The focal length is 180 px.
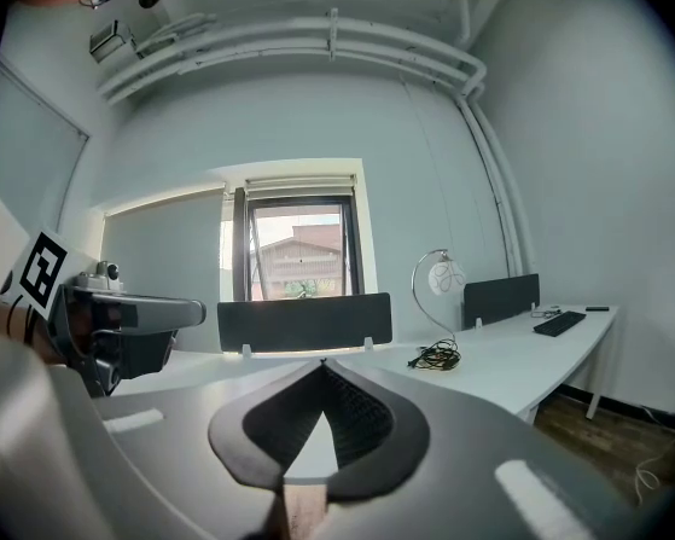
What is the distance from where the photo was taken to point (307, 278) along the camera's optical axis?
1149 mm

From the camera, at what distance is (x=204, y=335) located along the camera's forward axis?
87.4cm

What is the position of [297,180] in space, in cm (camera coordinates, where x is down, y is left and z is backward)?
(-56.9, 25.1, -107.8)

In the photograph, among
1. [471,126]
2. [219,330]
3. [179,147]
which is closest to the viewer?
[219,330]

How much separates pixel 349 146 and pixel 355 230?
20.14 inches

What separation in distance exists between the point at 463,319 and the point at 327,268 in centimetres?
89.0

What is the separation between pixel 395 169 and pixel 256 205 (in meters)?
0.915

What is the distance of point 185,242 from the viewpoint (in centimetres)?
91.3

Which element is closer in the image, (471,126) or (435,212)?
(435,212)

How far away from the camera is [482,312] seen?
85.1 cm

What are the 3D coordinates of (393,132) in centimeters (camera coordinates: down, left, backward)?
(-91.1, -37.1, -102.1)

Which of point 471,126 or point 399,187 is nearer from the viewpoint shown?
point 399,187

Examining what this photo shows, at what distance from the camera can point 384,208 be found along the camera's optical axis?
94.2 cm

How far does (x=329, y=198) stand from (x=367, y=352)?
0.975 metres

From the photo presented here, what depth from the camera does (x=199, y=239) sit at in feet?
3.047

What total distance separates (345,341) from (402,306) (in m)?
0.351

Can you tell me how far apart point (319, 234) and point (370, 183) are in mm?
459

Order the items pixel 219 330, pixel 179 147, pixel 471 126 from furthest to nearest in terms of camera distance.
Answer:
pixel 471 126, pixel 179 147, pixel 219 330

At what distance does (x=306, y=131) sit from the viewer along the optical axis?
0.933m

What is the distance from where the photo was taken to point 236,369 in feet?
1.957

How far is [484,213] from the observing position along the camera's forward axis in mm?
1068

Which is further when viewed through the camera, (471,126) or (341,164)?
(471,126)

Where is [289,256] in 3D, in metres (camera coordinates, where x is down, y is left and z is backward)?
(-0.086, 0.311, -1.149)
